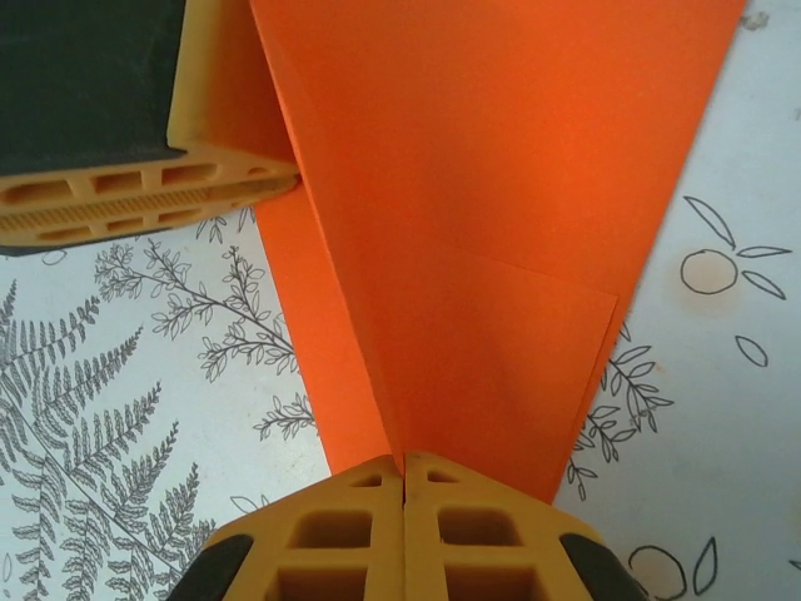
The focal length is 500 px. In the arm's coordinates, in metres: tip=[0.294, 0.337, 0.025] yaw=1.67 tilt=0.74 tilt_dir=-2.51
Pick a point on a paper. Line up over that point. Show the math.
Paper: at (501, 188)
Going straight down, the gripper lands at: (423, 471)
Error right in the picture ~ 0.019 m
Error up in the picture ~ 0.056 m
Picture right, in the arm's axes = (cos(yaw), sin(yaw)) = (cos(1.67), sin(1.67)) = (-0.099, 0.995)
Picture up, in the arm's axes = (-sin(yaw), cos(yaw)) = (-0.995, -0.099)
Move = error right * picture right + error up * picture up = 0.019 * (-0.099, 0.995) + 0.056 * (-0.995, -0.099) = (-0.058, 0.013) m
Target = tip + move = (0.294, 0.337) + (-0.058, 0.013) = (0.236, 0.350) m
Distance to move = sqrt((-0.058)**2 + 0.013**2) = 0.059 m
Lined up already (within 0.02 m)? 0.059 >= 0.02, so no
